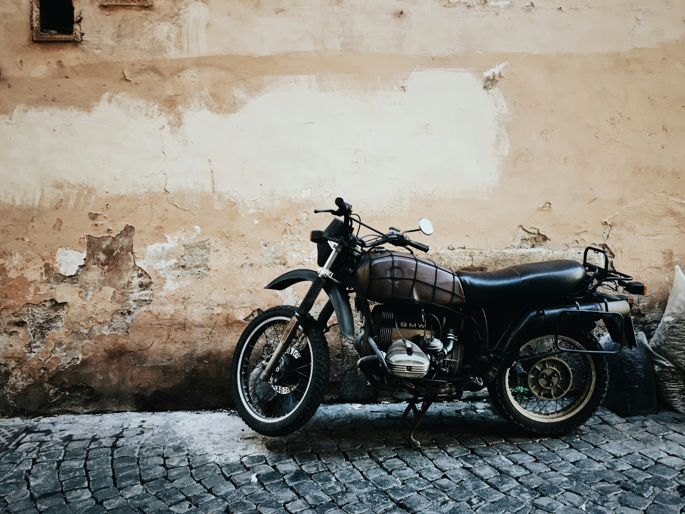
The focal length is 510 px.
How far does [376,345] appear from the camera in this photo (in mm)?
2988

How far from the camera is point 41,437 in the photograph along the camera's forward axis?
3.28m

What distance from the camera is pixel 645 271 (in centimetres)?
404

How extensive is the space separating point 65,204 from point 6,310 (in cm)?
87

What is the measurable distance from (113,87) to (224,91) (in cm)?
80

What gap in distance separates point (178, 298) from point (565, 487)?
2773mm

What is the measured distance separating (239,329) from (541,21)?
3287mm

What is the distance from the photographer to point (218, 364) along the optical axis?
3.82 metres

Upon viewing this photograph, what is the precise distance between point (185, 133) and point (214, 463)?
229 cm

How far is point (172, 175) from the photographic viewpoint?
147 inches

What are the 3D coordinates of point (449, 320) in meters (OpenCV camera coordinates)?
(0.66, 0.40, 3.14)

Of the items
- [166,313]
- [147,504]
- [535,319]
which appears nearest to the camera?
[147,504]

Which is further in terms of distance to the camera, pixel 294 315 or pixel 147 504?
pixel 294 315

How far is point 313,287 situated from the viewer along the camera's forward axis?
10.2ft

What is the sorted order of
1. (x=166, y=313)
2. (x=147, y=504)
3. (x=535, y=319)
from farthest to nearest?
(x=166, y=313), (x=535, y=319), (x=147, y=504)

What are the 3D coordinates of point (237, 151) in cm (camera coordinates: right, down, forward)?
(-78, -79, 377)

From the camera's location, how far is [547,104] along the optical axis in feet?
12.9

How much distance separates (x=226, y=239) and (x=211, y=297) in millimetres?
446

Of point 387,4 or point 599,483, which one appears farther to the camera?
point 387,4

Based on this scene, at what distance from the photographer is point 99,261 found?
3711mm

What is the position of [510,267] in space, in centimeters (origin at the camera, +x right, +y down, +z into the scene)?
(106, 7, 320)

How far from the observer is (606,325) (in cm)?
328
